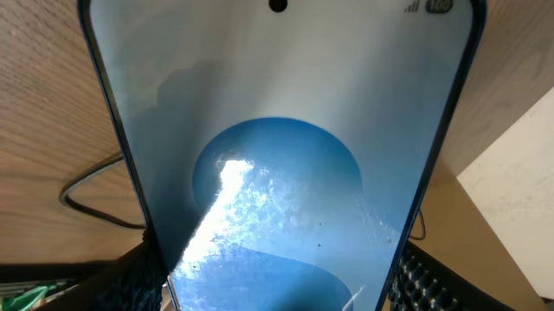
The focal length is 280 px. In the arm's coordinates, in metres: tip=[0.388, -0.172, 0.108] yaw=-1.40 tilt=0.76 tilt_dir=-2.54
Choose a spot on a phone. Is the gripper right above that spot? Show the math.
Phone: pixel (281, 98)
Spot straight below the gripper: (276, 255)
Offset right in the image: about 0.010 m
Offset up in the image: about 0.049 m
Image right, in the arm's axes = (cos(yaw), sin(yaw)) = (cos(-1.40), sin(-1.40)) = (0.170, -0.985)
Image up, in the arm's axes = (-sin(yaw), cos(yaw)) = (0.985, 0.170)
Move = offset right * image right + offset up * image up = 0.010 * (0.170, -0.985) + 0.049 * (0.985, 0.170) = (0.050, -0.002) m
New position = tip + move = (0.388, -0.172) + (0.050, -0.002) = (0.438, -0.174) m
Distance to move = sqrt(0.050^2 + (-0.002)^2) = 0.050 m
Lined up (within 0.02 m)? 0.050 >= 0.02, so no
